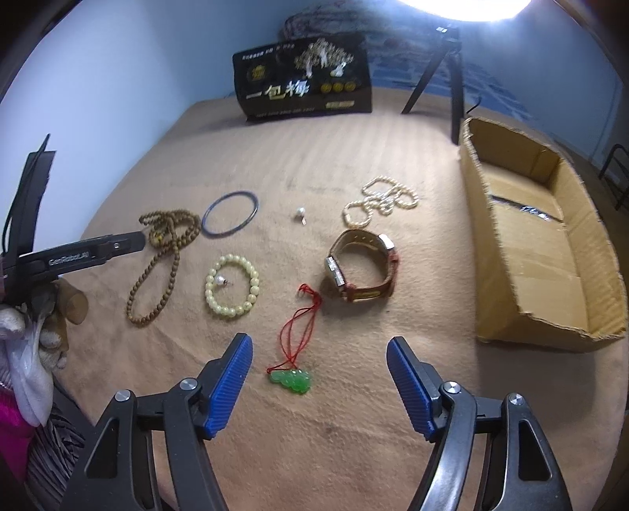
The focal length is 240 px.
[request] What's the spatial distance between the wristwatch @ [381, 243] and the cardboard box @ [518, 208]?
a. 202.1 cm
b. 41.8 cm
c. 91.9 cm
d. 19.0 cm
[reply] d
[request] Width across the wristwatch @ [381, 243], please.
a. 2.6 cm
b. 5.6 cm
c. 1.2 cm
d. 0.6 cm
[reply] b
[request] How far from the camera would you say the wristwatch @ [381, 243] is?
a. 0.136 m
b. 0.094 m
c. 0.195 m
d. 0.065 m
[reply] c
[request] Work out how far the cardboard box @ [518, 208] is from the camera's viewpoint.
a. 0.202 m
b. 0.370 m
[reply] a
